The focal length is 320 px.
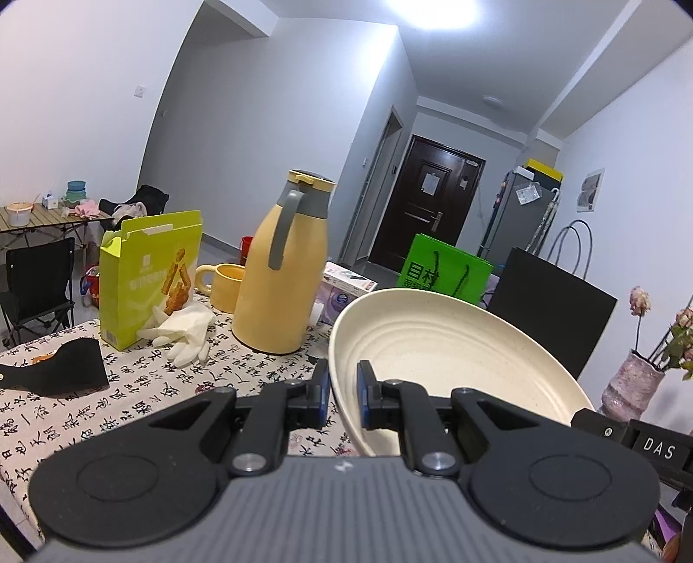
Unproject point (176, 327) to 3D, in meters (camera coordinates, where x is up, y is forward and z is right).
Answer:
(-0.066, 0.490, -0.282)

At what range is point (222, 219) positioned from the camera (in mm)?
3355

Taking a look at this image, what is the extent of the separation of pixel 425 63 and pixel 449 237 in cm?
271.3

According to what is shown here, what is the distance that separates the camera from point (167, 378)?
419mm

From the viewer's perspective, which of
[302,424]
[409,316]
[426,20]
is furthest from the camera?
[426,20]

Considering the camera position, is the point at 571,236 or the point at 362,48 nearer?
the point at 571,236

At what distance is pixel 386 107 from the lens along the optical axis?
3263mm

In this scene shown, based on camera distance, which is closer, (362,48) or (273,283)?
(273,283)

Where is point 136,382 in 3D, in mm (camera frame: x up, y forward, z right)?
(-135, 380, -299)

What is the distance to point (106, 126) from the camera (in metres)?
1.78

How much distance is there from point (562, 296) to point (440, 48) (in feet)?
10.88

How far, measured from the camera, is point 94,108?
159.1 cm

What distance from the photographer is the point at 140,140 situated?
2.18m

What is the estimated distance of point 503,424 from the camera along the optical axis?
0.08 m

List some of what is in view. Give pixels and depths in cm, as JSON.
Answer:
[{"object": "yellow jug", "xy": [281, 276], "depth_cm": 53.7}]

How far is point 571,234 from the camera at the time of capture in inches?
86.43

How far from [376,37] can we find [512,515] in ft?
11.65

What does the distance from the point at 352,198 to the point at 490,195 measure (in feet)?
8.09
